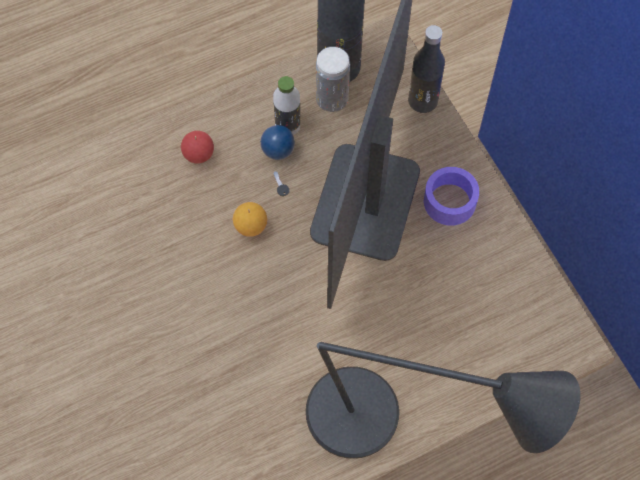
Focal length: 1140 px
Tell me how far it is between the bottle located at (427, 73) and the jar located at (332, 79). Measure in centimeters.
about 18 centimetres

How far does the camera sit from the monitor located at (369, 176)? Measure in centimeters.
about 202 centimetres

depth of the jar located at (332, 79)
Measure in centimeters.
about 214 centimetres

Less than 400 centimetres between the lens and the bottle located at (427, 73)? (Y/N)
Y

I need the actual distance from point (147, 137) to the monitor located at (369, 176), not the on-screen one. Measure in centimeters.
about 48 centimetres

hey which is further back, point (185, 70) or point (147, 137)
point (185, 70)

What's the camera depth reading for point (425, 208)? Measure in centimeters.
about 216 centimetres

